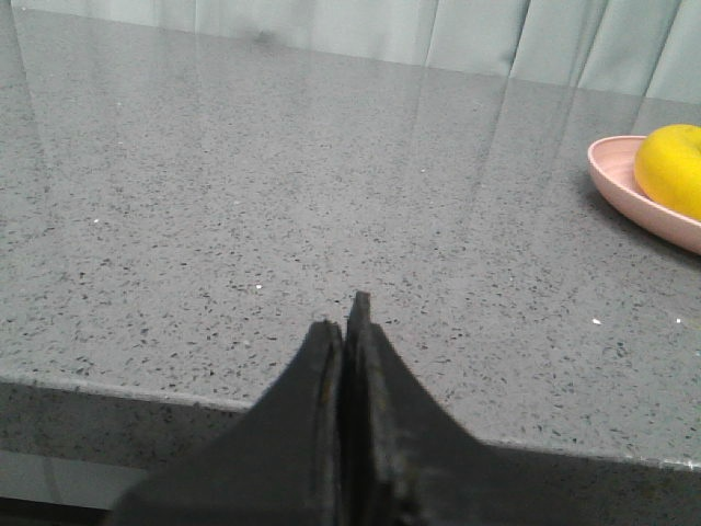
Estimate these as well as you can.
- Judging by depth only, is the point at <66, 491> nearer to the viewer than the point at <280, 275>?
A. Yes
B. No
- A
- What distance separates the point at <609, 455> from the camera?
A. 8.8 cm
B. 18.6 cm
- B
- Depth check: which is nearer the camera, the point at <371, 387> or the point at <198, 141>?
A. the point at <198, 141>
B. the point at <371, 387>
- B
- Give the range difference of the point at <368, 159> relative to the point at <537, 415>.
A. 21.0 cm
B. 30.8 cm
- A
